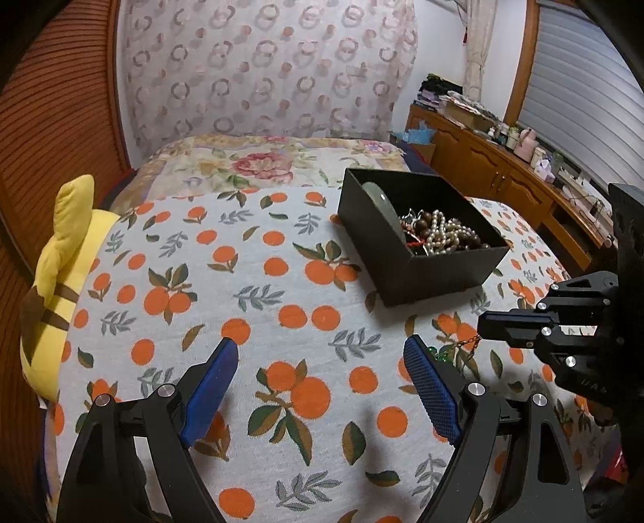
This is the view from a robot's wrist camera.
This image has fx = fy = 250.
Q: Work out how far the spot at pixel (277, 67) is from the spot at pixel (382, 66).
[a] 2.7 feet
[b] 1.6 feet
[c] 1.0 feet
A: a
Q: checking depth order, the spot at pixel (277, 67) or the spot at pixel (149, 343) nearer the camera?
[a] the spot at pixel (149, 343)
[b] the spot at pixel (277, 67)
A: a
Q: What depth does the camera see the spot at pixel (456, 147) at?
[a] 20.2 feet
[b] 4.7 feet
[c] 9.7 feet
A: b
Q: please estimate depth for the spot at pixel (271, 65)
[a] 4.3 feet
[b] 9.3 feet
A: a
Q: Answer this for the image: the spot at pixel (498, 171) closer to the camera than the spot at pixel (384, 382)?
[a] Yes
[b] No
A: b
